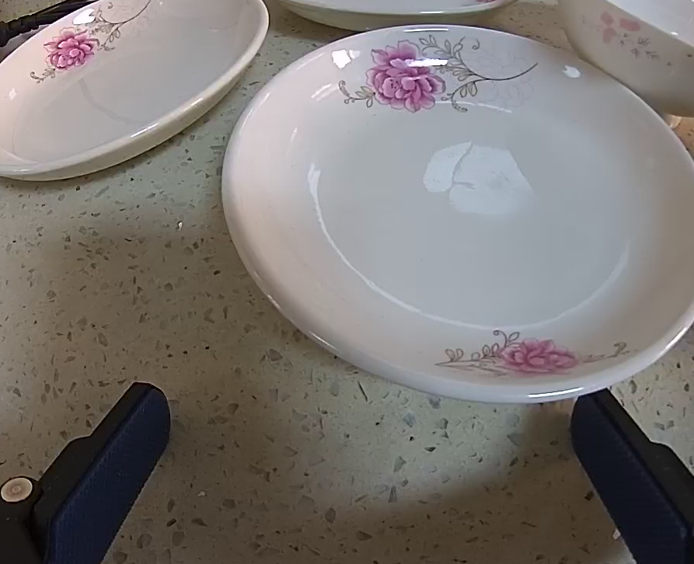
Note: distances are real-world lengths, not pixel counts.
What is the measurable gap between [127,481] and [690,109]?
208mm

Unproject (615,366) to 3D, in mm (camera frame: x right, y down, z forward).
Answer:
(53, 18, 83)

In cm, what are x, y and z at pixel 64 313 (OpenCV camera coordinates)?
(-8.5, 1.1, 12.5)

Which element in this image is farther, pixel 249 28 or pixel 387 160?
pixel 249 28

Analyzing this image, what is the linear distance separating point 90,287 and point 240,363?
0.06 meters

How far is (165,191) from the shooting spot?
0.15 metres

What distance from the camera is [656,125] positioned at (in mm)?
132

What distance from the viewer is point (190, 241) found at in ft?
0.46

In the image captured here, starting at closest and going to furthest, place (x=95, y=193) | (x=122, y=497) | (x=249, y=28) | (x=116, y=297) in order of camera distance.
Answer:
(x=122, y=497) → (x=116, y=297) → (x=95, y=193) → (x=249, y=28)

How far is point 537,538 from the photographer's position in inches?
3.62

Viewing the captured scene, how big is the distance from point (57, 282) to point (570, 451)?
153mm

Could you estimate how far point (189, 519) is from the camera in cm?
9.7

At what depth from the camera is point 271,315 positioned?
12.5cm

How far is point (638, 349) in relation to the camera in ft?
0.28

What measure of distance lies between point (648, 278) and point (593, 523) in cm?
6.8

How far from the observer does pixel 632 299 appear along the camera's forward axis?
0.11 m

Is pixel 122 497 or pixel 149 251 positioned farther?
pixel 149 251

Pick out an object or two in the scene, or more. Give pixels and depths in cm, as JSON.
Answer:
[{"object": "big flower plate", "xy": [467, 214], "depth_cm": 13.9}]
